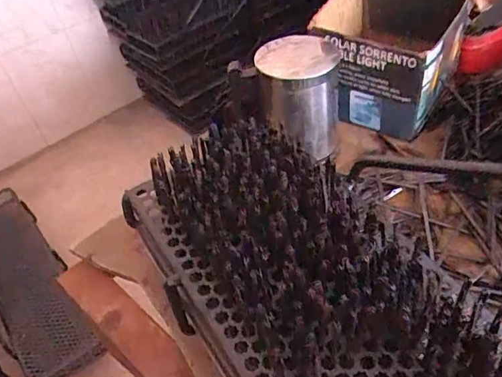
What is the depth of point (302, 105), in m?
0.449
